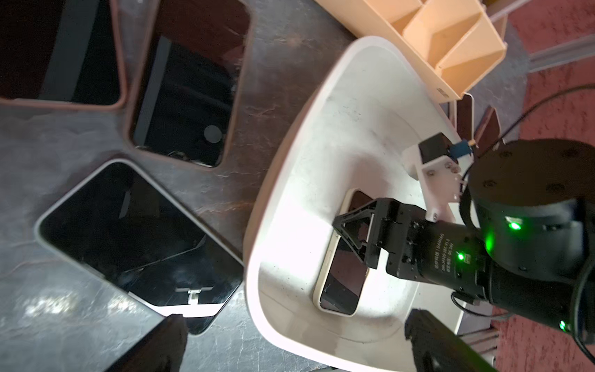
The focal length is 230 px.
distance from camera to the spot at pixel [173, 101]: 7.7 inches.
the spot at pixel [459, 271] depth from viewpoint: 7.6 inches.
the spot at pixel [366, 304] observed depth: 13.0 inches.
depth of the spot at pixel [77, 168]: 6.7 inches.
